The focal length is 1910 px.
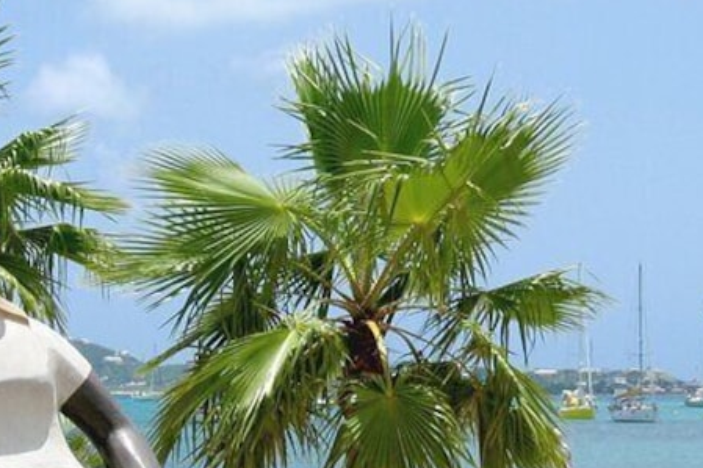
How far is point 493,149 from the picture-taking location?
11695 mm

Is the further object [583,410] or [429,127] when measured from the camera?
[583,410]

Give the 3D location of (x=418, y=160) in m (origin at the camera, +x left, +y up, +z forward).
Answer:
(-0.41, 0.45, 11.72)

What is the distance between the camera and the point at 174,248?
481 inches

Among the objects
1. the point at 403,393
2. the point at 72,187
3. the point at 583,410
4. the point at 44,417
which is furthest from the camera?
the point at 583,410

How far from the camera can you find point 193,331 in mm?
12425

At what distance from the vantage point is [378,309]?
39.9 ft

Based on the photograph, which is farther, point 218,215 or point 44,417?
point 218,215

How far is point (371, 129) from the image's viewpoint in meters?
12.5

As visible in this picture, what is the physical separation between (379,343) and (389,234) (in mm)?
695

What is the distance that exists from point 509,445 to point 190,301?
2237mm

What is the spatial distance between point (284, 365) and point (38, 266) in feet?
14.2

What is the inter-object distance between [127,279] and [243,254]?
76 centimetres

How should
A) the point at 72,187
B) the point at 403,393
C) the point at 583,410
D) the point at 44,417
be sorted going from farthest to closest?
the point at 583,410, the point at 72,187, the point at 403,393, the point at 44,417

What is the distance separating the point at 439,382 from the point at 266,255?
1356mm

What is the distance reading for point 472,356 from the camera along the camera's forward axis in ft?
39.8

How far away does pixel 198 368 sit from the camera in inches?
478

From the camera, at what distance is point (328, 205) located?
40.2ft

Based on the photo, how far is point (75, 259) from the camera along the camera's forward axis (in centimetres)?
1540

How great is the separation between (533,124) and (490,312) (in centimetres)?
132

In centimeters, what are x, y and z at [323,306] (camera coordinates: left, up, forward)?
(18, -46, 1224)

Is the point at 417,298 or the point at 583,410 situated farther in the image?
the point at 583,410

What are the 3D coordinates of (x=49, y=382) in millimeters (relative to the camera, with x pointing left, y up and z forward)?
(1368, -673, 8637)
